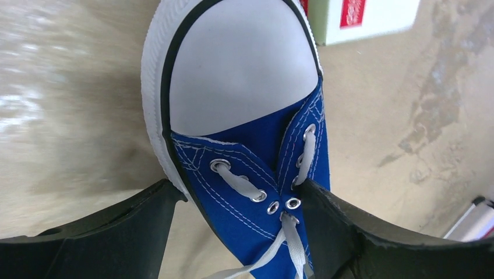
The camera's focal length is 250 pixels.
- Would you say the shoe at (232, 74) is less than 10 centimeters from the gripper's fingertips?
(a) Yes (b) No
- a
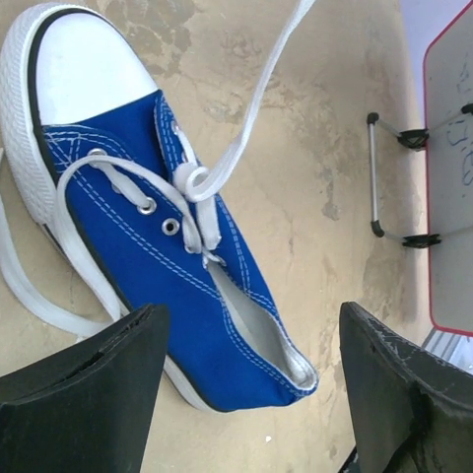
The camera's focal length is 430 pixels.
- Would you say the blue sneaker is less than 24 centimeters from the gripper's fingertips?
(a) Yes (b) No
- a
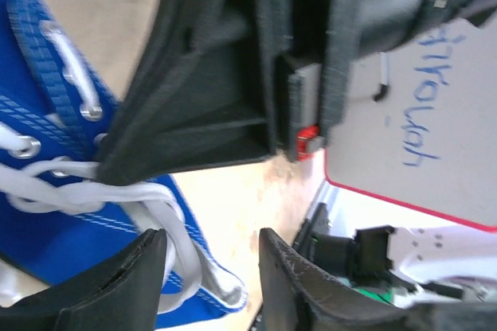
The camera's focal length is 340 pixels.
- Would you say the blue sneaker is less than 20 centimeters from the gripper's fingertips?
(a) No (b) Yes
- b
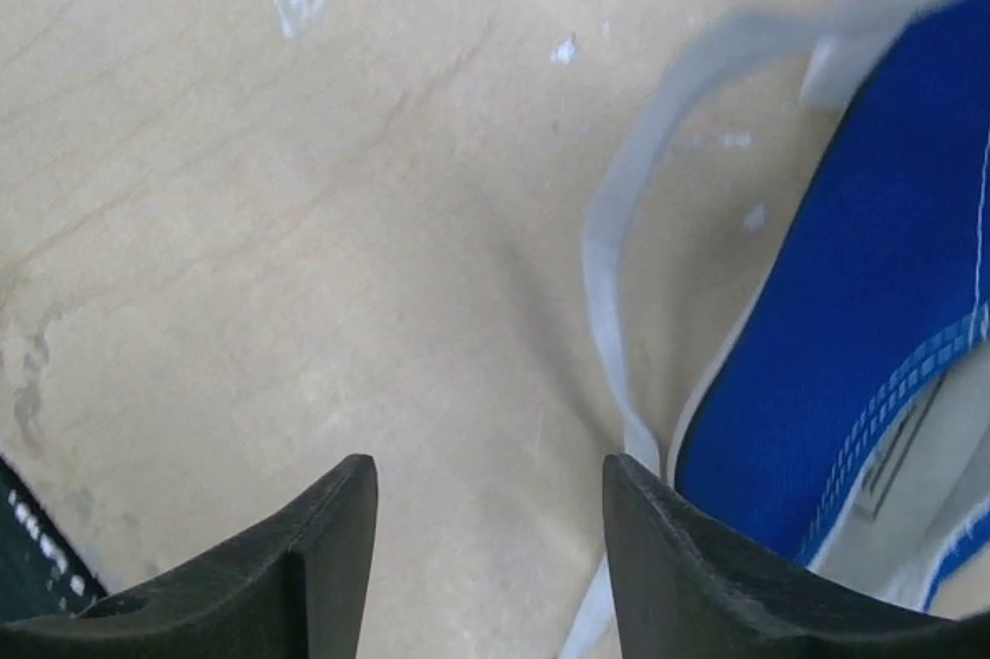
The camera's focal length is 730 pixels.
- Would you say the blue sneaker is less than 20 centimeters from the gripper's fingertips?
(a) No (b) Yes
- b
